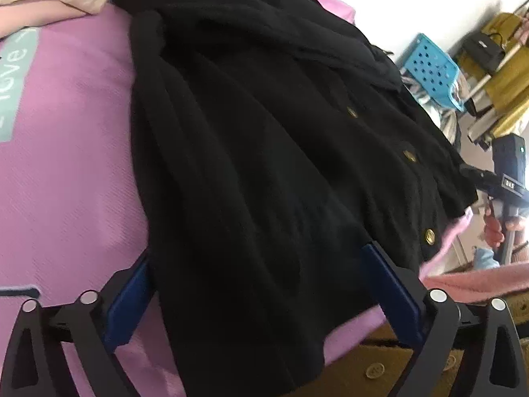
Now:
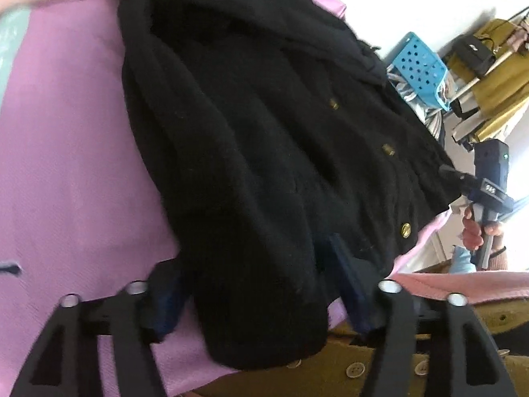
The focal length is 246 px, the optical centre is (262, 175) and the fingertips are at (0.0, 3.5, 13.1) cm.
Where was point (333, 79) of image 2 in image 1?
[349, 87]
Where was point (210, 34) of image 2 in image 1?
[222, 48]
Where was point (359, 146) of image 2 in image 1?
[380, 154]
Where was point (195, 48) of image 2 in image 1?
[206, 64]
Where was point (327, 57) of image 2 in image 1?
[341, 65]
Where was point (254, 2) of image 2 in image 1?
[265, 13]
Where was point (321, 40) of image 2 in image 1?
[334, 49]
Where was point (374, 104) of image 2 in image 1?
[391, 110]
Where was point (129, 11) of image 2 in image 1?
[139, 30]
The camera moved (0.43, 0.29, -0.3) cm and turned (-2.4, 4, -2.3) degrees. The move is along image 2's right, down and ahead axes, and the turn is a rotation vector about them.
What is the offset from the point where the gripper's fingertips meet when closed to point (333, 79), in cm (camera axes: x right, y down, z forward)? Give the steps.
In image 1: (349, 87)
Lens distortion: too large to triangulate
Depth by eye ≈ 25.6 cm
Right of the camera ≈ 8.1 cm
Down from the camera ≈ -10.9 cm
Offset = (right, down, depth) − fingertips = (8.1, -10.9, 25.6) − (0.0, 3.5, 13.1) = (8.1, -14.4, 12.5) cm
Between the fingers? no
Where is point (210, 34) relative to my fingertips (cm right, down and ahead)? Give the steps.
In image 1: (222, 48)
Lens distortion: too large to triangulate
Depth by eye ≈ 17.8 cm
Right of the camera ≈ -4.4 cm
Down from the camera ≈ -11.8 cm
Offset = (right, down, depth) − fingertips = (-4.4, -11.8, 17.8) − (0.0, 3.5, 13.1) = (-4.4, -15.3, 4.7) cm
Between the fingers? no
